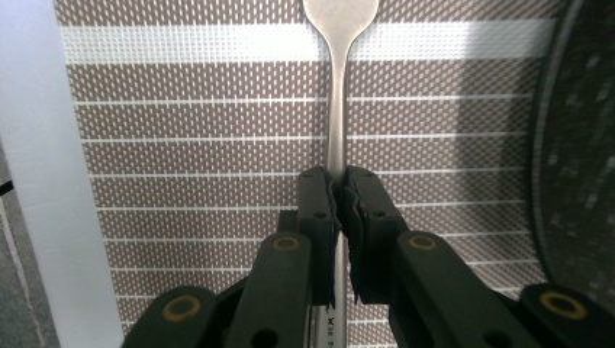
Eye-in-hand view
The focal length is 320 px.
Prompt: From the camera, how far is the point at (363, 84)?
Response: 104 millimeters.

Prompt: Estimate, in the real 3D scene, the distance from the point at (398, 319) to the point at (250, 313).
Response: 37 millimeters.

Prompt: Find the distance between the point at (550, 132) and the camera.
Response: 89 millimeters.

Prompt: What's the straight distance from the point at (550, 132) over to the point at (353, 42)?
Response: 62 millimeters.

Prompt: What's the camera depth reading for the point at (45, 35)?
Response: 99 millimeters.

